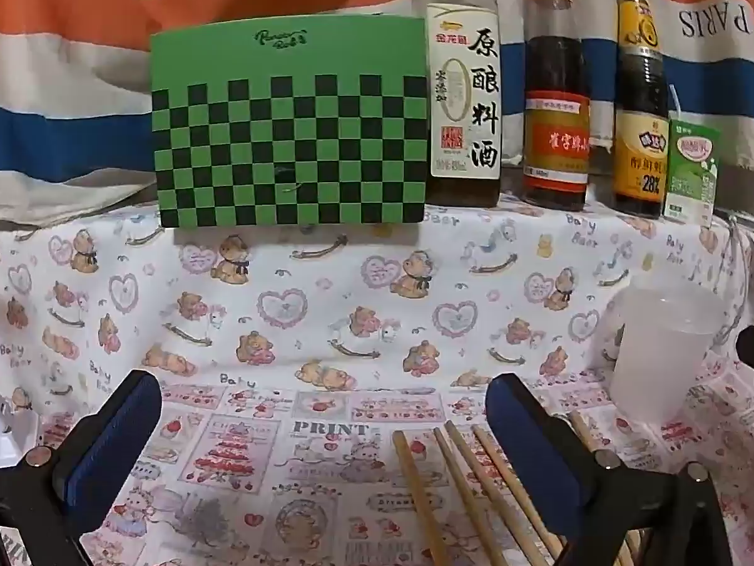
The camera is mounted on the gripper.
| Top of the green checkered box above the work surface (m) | 0.267 |
